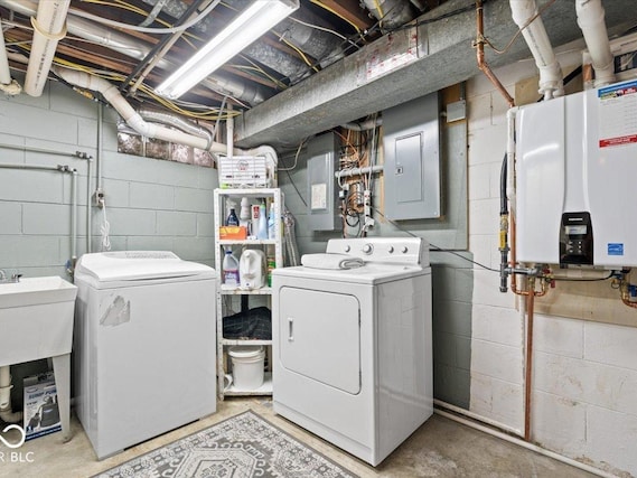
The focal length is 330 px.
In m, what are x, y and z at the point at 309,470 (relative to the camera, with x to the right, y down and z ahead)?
(-0.05, 1.20, 1.68)

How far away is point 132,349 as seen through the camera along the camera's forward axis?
1.84 metres

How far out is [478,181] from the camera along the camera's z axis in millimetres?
2128

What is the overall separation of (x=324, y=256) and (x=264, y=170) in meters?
1.02

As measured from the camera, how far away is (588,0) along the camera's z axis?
1.22 meters

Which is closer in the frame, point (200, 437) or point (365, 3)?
point (365, 3)

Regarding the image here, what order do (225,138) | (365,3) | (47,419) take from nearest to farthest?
(365,3), (47,419), (225,138)

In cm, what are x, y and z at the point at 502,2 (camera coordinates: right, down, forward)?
(79, -102, 145)

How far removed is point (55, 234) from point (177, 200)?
93 cm

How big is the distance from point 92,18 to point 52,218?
139 cm

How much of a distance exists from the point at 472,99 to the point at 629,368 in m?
1.68

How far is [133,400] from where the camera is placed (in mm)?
1841

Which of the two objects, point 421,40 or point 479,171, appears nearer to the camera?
point 421,40

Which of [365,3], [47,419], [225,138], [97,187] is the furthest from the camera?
[225,138]

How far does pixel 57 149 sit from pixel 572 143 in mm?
3086

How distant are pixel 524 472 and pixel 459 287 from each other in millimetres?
1007

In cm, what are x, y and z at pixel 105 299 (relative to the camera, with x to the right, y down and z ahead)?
(-117, 33, 174)

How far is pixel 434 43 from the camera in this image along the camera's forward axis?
64.7 inches

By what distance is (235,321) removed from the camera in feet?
9.10

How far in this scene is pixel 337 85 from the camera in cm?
207

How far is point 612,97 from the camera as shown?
138 cm

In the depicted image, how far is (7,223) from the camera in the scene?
6.77ft

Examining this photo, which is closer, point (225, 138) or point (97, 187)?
point (97, 187)
